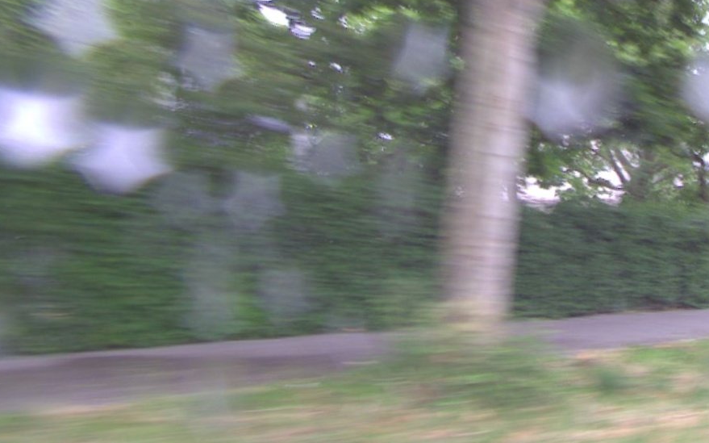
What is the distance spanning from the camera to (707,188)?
2079cm

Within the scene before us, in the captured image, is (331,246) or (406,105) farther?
(406,105)

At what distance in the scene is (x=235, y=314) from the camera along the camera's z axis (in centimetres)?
942

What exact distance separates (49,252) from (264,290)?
2297 mm

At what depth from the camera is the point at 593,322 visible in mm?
11414

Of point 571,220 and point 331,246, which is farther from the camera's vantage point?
point 571,220

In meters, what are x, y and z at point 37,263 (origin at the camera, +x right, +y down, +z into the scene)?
(-3.03, 0.40, 8.34)

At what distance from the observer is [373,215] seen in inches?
407

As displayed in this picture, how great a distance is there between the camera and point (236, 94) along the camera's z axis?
9028 mm

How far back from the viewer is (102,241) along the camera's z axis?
28.5ft

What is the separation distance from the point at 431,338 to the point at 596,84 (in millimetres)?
5421

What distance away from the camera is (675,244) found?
14.0 metres

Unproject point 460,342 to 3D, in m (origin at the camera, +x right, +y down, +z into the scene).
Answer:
(0.88, 0.96, 6.52)

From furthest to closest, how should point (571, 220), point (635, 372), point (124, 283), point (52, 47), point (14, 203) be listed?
1. point (571, 220)
2. point (52, 47)
3. point (124, 283)
4. point (14, 203)
5. point (635, 372)

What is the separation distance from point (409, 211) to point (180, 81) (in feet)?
10.5

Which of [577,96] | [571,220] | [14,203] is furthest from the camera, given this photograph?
[571,220]

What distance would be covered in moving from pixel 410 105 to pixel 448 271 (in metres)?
6.75

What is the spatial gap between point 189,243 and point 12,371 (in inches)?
92.7

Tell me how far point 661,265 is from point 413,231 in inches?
217

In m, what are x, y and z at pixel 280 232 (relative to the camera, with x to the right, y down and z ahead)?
(-0.85, 0.13, 9.68)

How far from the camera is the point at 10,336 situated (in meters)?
8.26

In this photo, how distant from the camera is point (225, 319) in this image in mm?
9351

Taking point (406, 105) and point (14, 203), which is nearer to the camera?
point (14, 203)
